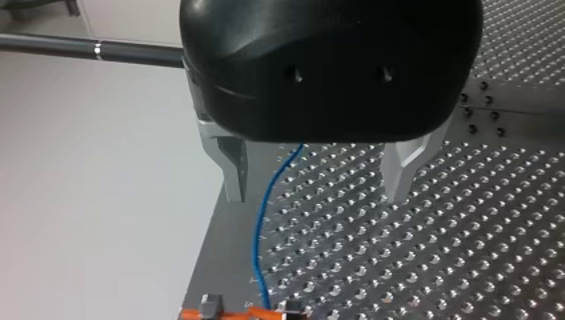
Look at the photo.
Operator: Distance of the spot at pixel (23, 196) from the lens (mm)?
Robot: About 404 millimetres.
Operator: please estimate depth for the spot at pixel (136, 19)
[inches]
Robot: About 61.2 inches.
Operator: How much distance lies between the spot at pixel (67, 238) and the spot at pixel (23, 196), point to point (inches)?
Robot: About 3.2 inches.
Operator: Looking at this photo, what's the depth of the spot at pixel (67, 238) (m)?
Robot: About 0.369 metres.
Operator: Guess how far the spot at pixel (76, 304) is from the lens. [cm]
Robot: About 32.2 centimetres.
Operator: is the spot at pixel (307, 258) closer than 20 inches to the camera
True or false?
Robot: True.
